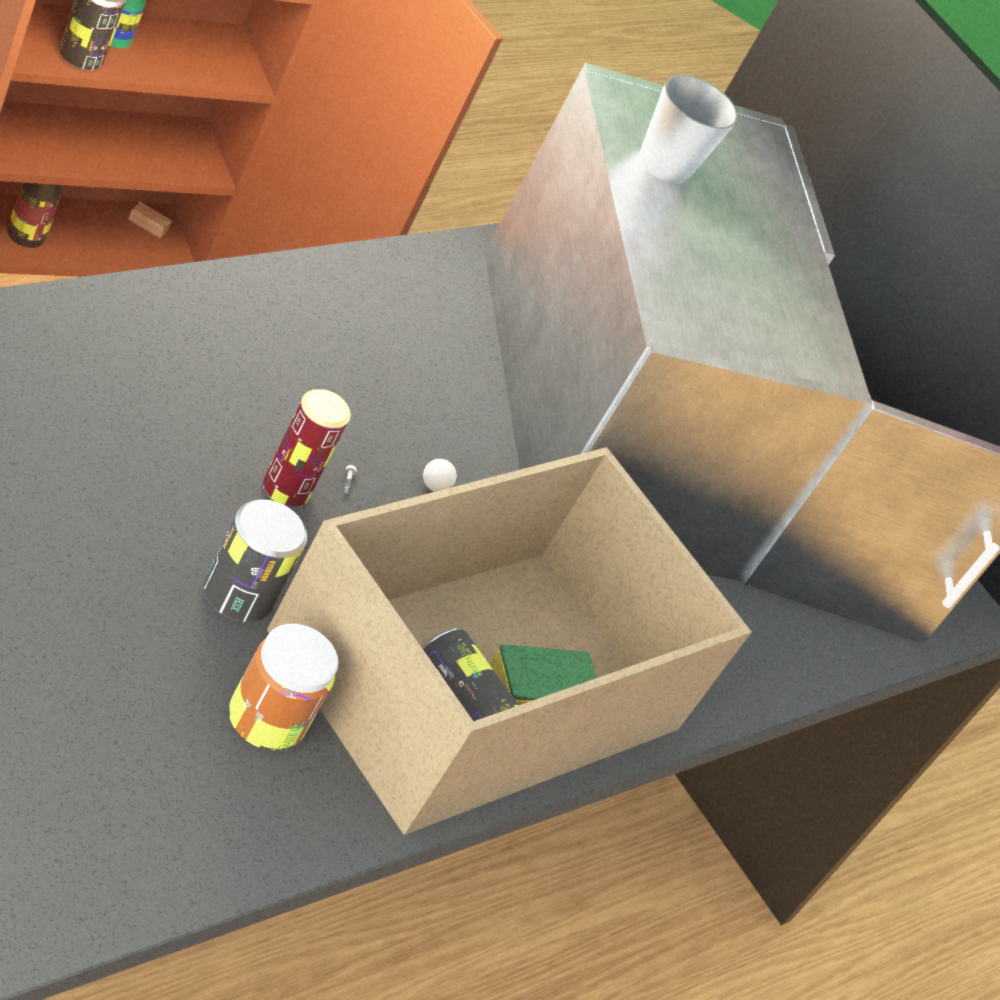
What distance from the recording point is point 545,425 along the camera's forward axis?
250.7 centimetres

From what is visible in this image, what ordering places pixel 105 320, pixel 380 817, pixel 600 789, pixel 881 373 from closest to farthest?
pixel 380 817
pixel 600 789
pixel 105 320
pixel 881 373

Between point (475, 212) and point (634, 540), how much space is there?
68.41 inches

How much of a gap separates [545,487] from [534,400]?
0.239 m

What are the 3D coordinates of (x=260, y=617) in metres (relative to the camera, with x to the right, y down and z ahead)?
(-0.240, 0.118, 2.233)

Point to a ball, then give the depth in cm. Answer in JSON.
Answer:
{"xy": [439, 475], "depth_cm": 244.6}

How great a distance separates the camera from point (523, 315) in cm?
263.6

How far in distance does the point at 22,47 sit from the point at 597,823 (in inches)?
53.66

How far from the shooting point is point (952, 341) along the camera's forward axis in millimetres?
2723

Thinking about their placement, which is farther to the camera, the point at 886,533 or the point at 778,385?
the point at 886,533

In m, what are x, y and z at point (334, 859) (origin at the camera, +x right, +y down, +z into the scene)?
(-0.155, 0.336, 2.079)

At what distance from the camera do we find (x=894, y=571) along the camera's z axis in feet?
8.356

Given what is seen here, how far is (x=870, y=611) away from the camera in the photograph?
2.595 metres

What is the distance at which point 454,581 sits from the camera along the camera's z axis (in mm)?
2385

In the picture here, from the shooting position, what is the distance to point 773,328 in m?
2.403

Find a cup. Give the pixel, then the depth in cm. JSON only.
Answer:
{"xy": [686, 128], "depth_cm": 245.0}

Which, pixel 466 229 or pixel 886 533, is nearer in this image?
pixel 886 533

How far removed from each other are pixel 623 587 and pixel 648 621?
4.7cm

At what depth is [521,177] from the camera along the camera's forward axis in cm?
412.0
